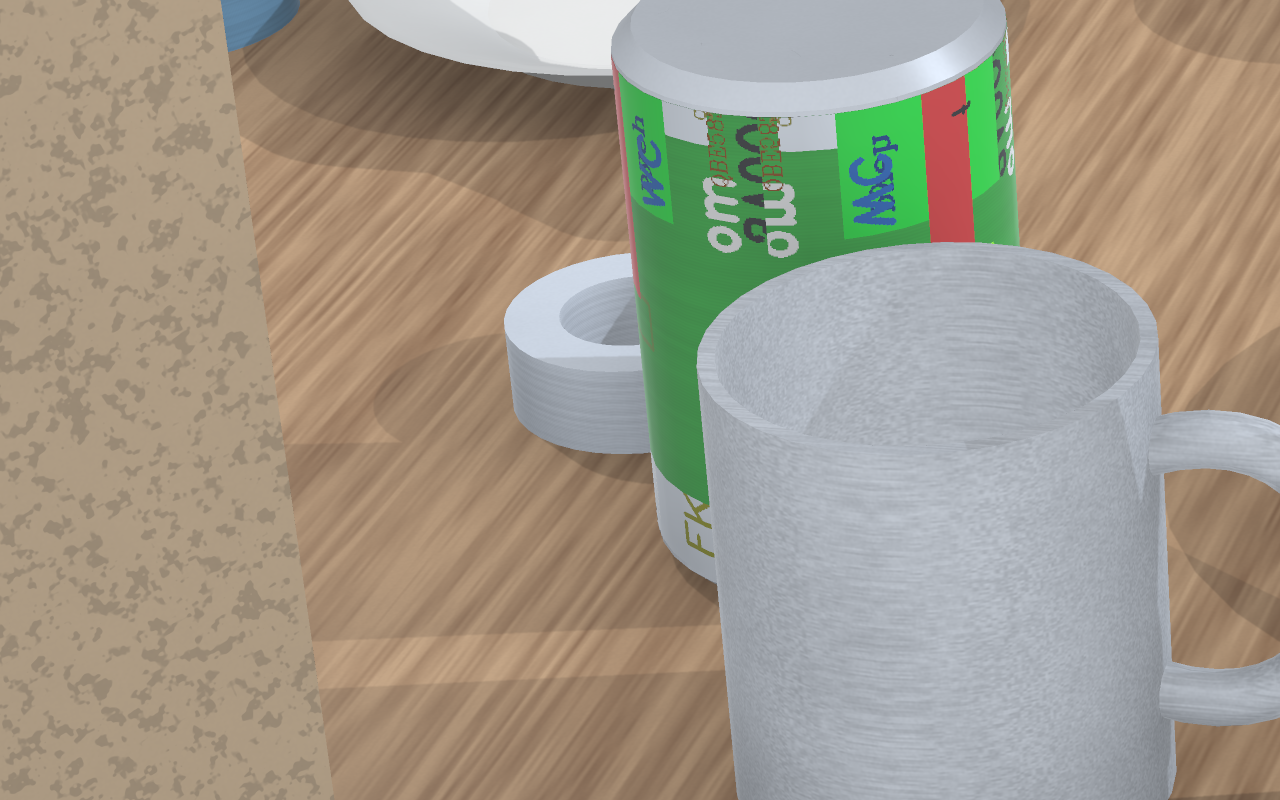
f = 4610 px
What's the distance from my viewpoint to the surface at (599,391)? In mm, please. Leave out the unit.
937
So how far away from us is the surface at (169,290) in this picture? In mm, please. Leave out the unit.
726
What is the distance between the camera and the surface at (1021,147)? In mm, please. Leave out the unit.
1057
Is the separation between the surface at (137,313) and the camera under 400 millimetres? True or false?
false
In three-dimensional space, how far apart are the surface at (574,534) and the surface at (503,122)? In mm, please. Leave out the unit.
204
Identify whichever of the surface at (574,534) and the surface at (503,122) lies farther from the camera.
surface at (503,122)
